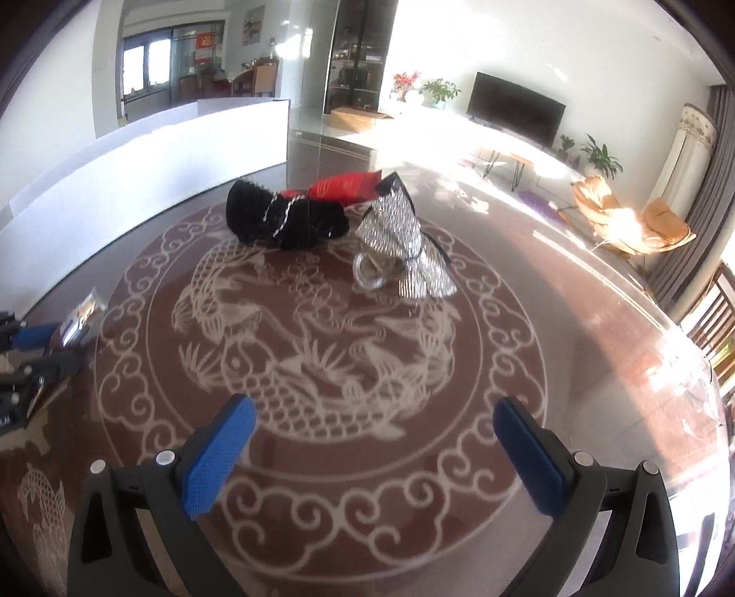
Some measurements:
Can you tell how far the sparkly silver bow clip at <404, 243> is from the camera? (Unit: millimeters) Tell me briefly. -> Somewhere near 167 millimetres.
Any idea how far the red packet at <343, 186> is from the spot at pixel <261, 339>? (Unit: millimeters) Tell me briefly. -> Close to 139 millimetres.
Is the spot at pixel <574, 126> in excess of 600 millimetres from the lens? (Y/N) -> Y
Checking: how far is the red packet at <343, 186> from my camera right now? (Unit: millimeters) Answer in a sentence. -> I'd estimate 215 millimetres.
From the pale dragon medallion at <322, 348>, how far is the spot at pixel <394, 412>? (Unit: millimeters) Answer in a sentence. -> I'd say 56 millimetres.
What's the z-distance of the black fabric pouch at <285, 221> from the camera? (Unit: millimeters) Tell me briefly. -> About 194 millimetres from the camera.
